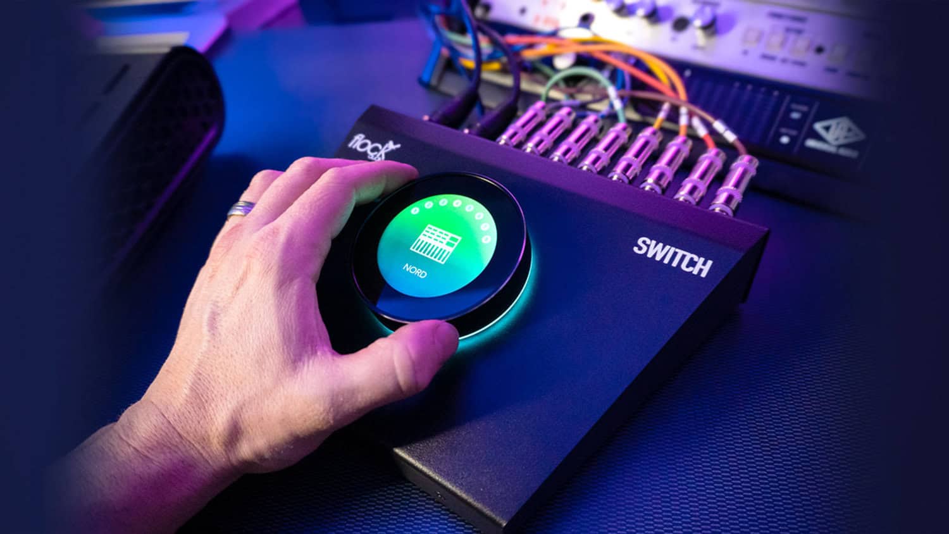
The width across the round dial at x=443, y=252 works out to 3.1 inches.
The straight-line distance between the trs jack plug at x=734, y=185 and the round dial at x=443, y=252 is 5.6 inches.
